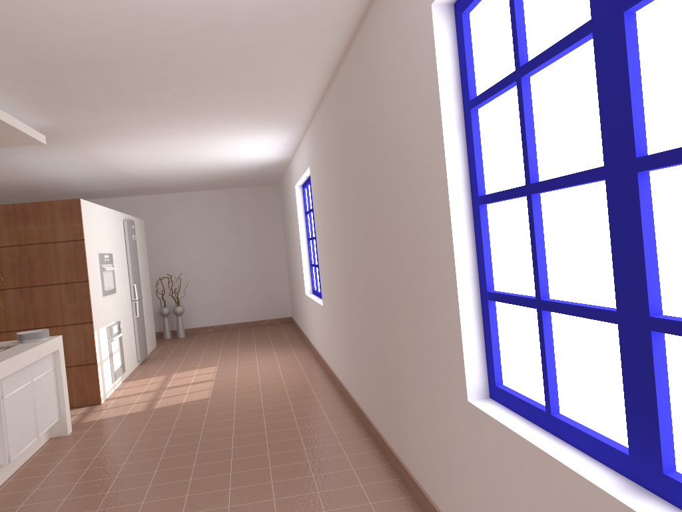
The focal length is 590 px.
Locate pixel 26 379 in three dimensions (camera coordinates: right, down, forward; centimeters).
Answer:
(-219, 86, 411)

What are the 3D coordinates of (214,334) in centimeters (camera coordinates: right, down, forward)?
(-217, 134, 1009)

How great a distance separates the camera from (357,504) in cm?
300

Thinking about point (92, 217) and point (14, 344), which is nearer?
point (14, 344)

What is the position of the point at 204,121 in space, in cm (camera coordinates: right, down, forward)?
(-119, -117, 515)

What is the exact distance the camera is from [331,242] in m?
5.06

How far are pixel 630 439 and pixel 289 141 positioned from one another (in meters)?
5.50

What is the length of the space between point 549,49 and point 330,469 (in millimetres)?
2726

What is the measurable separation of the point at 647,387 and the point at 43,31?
9.88 ft

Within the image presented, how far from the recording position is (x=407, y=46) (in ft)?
7.98

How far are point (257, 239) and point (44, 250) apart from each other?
518 centimetres

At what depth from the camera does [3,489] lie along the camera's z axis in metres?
3.69

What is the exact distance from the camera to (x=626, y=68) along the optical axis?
4.10 feet

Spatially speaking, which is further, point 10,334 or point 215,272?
point 215,272

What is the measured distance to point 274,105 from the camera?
15.8 ft

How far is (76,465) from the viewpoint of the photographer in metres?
4.01

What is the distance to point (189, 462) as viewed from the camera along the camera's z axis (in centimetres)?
385

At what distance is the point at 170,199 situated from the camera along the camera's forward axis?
1038 centimetres

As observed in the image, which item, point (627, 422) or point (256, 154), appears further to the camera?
point (256, 154)

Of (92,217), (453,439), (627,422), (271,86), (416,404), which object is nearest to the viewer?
(627,422)

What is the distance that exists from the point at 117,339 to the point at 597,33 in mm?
6303

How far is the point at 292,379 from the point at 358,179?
299cm

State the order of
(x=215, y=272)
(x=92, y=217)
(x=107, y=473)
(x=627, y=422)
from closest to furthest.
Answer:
(x=627, y=422)
(x=107, y=473)
(x=92, y=217)
(x=215, y=272)
